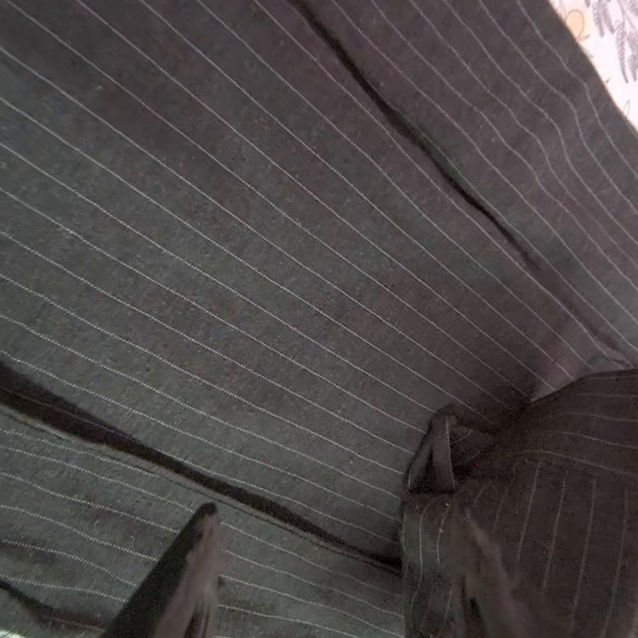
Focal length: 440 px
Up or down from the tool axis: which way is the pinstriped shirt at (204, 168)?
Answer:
You'd move up.
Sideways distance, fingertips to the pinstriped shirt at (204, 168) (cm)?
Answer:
Estimate: 4.7 cm left.
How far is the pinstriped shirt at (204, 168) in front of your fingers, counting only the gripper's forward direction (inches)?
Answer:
Still 4.0 in.
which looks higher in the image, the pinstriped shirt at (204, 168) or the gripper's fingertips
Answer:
The pinstriped shirt at (204, 168) is higher in the image.
